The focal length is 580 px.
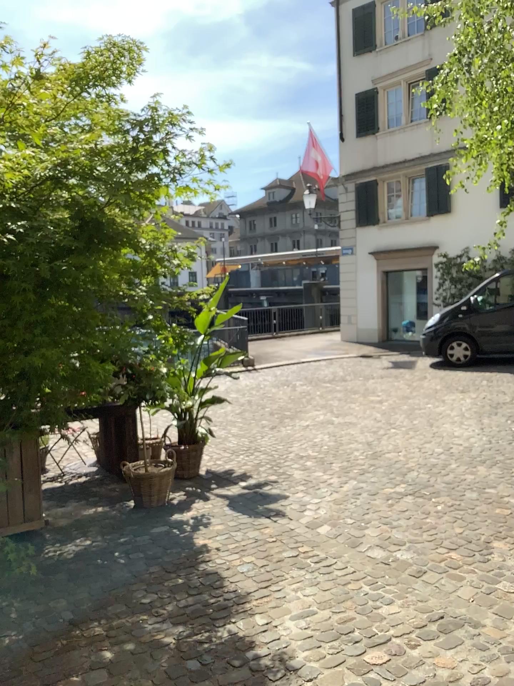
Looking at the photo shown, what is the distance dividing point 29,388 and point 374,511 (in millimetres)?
2515

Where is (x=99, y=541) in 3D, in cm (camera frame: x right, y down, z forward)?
(-105, 132, 381)

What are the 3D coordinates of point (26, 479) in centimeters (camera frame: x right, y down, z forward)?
(-157, 94, 392)

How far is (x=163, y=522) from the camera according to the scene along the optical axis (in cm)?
411

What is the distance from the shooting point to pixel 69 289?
2.85m

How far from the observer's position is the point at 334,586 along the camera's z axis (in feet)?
10.0

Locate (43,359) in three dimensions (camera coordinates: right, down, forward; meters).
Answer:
(-1.03, 0.09, 2.77)

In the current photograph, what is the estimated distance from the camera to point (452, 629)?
2.59 metres

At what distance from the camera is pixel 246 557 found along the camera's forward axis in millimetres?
3480

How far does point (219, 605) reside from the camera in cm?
291

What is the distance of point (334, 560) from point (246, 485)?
158 centimetres

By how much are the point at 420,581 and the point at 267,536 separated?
1.09m

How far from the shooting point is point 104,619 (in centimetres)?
280

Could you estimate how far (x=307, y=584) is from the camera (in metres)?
3.10

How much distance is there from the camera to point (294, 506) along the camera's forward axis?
4.32 m
